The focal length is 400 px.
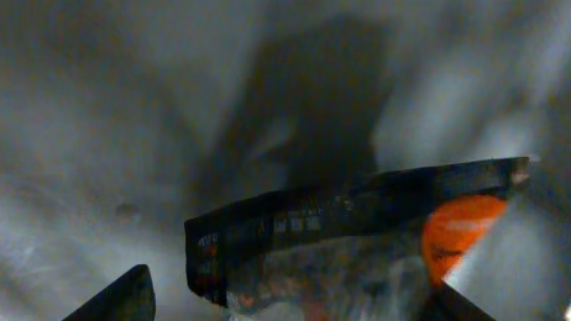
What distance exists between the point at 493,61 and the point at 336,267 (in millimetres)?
65

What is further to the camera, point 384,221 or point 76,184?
point 76,184

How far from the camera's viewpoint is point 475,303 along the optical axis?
125 mm

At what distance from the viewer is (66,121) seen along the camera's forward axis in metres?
0.097

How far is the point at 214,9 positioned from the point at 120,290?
63 millimetres

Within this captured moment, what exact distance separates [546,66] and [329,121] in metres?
0.057

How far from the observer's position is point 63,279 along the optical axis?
11.3cm

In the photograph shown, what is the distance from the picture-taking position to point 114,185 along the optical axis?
0.104 metres

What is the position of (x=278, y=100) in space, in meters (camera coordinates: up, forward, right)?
(0.015, 0.099, -0.002)

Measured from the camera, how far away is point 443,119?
0.341ft

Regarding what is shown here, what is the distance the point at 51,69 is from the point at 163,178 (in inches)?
1.46

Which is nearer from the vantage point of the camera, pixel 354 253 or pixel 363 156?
pixel 354 253

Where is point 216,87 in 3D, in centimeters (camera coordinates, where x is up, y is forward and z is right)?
(1.8, 9.7, -1.7)

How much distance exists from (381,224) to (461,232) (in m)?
0.015

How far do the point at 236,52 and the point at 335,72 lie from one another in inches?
0.96

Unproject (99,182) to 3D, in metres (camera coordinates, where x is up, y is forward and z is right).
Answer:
(-0.006, 0.103, -0.048)

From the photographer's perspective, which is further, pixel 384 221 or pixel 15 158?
pixel 15 158

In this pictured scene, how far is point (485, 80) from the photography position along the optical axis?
101 mm

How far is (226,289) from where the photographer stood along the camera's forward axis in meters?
0.084

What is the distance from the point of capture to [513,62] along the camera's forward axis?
100 mm

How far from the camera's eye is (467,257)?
0.411ft
